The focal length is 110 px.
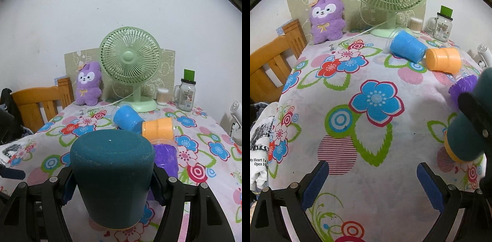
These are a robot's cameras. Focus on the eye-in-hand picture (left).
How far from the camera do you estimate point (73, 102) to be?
0.598m

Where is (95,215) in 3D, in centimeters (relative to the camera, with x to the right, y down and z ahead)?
(-2.3, 8.9, 7.9)

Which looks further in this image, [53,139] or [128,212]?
[53,139]

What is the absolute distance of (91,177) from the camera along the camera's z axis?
67mm

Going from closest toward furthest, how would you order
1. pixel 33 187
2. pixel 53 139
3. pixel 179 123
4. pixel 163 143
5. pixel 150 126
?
pixel 33 187
pixel 163 143
pixel 150 126
pixel 53 139
pixel 179 123

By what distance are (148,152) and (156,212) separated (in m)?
0.131

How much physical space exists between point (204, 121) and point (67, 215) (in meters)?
0.520

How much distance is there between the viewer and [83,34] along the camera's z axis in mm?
466

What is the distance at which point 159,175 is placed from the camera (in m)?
0.081

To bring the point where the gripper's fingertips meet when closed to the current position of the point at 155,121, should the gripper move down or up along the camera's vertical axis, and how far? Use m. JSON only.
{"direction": "up", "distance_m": 0.043}

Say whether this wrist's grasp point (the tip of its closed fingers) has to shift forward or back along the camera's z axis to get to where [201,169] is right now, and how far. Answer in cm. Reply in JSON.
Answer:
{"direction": "forward", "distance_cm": 6.1}

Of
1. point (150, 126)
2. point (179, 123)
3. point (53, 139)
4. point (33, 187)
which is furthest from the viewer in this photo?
point (179, 123)

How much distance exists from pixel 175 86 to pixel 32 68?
2.868 feet

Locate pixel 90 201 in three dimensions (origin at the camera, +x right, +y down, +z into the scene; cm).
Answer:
(-2.5, 6.8, 7.6)

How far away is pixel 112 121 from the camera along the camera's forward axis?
0.383m

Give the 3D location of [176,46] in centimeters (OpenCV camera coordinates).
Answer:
(29.6, -39.1, 46.0)

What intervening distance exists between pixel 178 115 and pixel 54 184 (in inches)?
18.29

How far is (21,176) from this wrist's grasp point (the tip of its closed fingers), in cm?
17.9

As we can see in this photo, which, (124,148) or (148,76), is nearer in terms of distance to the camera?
(124,148)

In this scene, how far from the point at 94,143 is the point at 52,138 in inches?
11.49

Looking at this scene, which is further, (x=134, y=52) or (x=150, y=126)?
(x=134, y=52)

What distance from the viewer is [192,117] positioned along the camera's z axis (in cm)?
41.0

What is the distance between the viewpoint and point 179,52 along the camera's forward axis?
47.2cm

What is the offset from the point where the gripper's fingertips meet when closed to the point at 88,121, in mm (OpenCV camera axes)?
(-106, -41, 264)

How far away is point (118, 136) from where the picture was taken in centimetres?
8.9

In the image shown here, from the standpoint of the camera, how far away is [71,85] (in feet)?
1.934

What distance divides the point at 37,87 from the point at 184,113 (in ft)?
2.785
